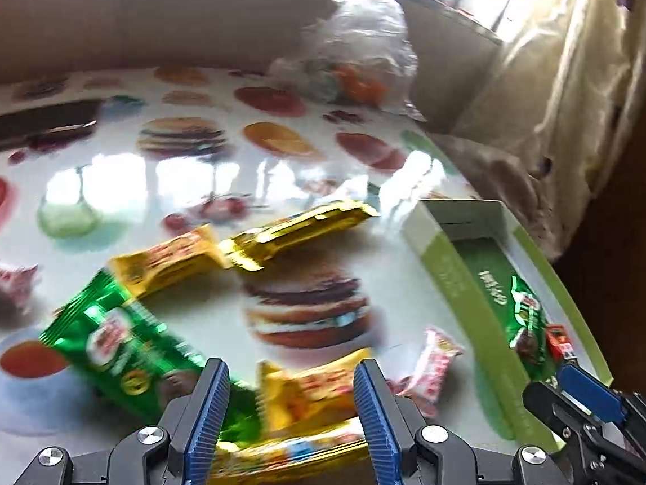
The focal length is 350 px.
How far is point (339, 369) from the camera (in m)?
0.19
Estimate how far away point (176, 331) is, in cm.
19.9
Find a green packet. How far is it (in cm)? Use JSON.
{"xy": [104, 330], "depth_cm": 16.1}
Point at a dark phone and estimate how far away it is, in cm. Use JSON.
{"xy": [72, 119], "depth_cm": 29.1}
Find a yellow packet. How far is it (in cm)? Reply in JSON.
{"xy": [145, 272], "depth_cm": 20.3}
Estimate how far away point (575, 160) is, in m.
0.49
